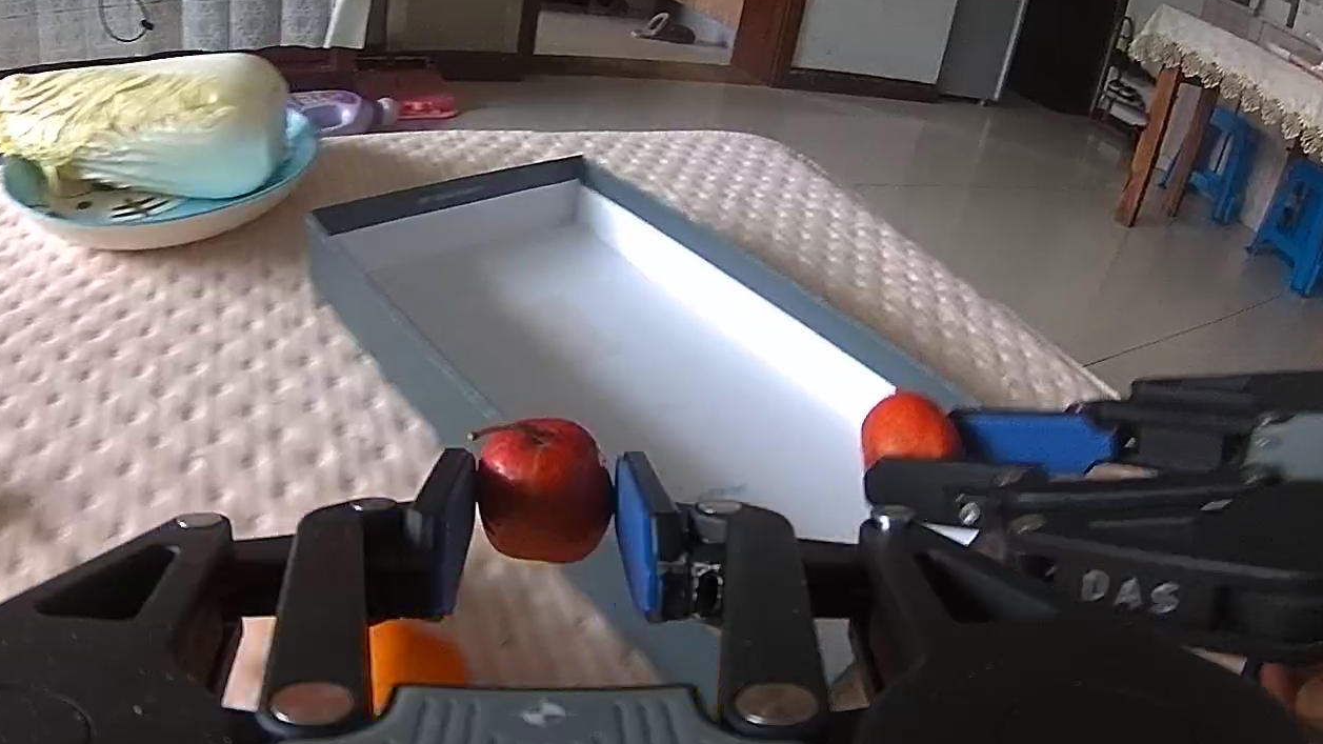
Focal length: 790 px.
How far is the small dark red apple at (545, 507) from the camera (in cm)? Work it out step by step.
Actual span ≈ 2.9 cm
Endpoints: (539, 419), (549, 561)
Apparent span = sqrt((549 - 539)^2 + (561 - 419)^2) = 142 px
Distance = focal length * actual span / apparent span = 790 * 2.9 / 142 = 16.1 cm
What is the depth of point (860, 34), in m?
2.666
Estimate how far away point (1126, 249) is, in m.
1.992
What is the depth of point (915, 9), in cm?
268.7
